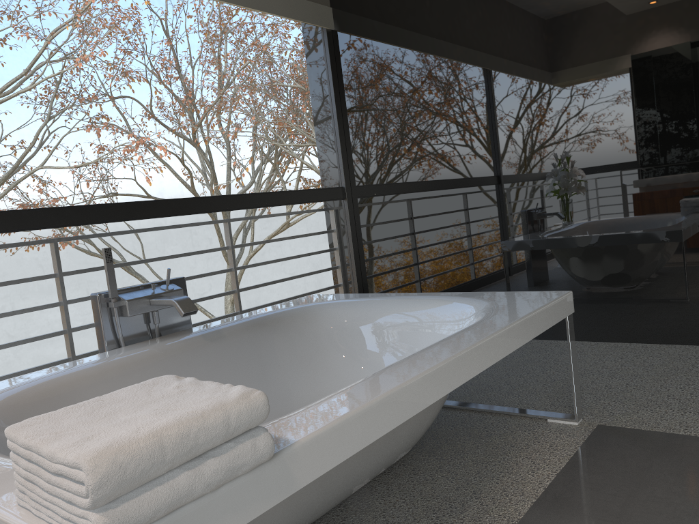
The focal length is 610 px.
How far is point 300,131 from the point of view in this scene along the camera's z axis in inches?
578

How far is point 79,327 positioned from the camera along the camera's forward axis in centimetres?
530

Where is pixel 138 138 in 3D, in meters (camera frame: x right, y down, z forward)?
(-5.46, -3.05, 15.69)

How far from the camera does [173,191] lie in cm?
476

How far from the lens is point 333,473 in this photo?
1.58 meters

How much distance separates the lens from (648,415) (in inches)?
90.5

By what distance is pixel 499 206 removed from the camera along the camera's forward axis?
3.69 metres

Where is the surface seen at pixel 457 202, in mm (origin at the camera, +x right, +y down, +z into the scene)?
(689, -342, 3852)

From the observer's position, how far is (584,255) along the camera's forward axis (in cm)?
341

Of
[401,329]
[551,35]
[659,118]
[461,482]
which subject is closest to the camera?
[461,482]

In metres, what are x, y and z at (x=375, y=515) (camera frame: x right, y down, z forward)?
(0.08, 0.77, 1.80)

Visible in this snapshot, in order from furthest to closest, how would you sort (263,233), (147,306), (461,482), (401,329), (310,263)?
(310,263) > (263,233) > (401,329) > (147,306) > (461,482)

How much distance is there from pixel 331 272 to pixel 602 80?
3527mm

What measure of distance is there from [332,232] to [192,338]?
5986 millimetres

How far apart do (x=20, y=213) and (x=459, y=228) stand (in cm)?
247

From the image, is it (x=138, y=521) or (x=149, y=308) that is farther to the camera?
(x=149, y=308)

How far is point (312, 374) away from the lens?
261 cm

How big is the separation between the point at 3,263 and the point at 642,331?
12.5ft

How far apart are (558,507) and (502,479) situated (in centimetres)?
24

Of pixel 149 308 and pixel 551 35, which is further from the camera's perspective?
pixel 551 35

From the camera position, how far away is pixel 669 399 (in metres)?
2.44

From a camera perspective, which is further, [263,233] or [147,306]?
[263,233]

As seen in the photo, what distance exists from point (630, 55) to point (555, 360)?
163 cm
